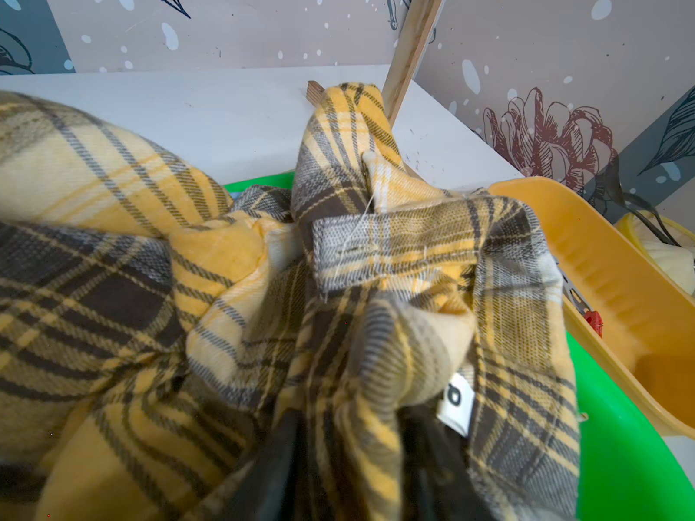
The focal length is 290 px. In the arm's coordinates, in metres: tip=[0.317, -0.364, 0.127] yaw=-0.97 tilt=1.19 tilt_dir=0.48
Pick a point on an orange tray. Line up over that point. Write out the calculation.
Orange tray: pixel (664, 353)
Going straight down, the gripper lands at: (295, 465)
Gap right in the image ~ 0.362 m
Gap up in the image ~ 0.097 m
Image right, in the arm's axes = (cos(yaw), sin(yaw)) = (cos(-0.97), sin(-0.97)) = (0.565, -0.825)
Image up, in the arm's axes = (-sin(yaw), cos(yaw)) = (0.825, 0.565)
Move = gap right * image right + gap up * image up = 0.362 * (0.565, -0.825) + 0.097 * (0.825, 0.565) = (0.285, -0.244) m
Goal = tip + move = (0.317, -0.364) + (0.285, -0.244) = (0.602, -0.608) m
Distance to move = sqrt(0.285**2 + (-0.244)**2) = 0.375 m
Already lined up (within 0.02 m)? 0.375 >= 0.02, so no
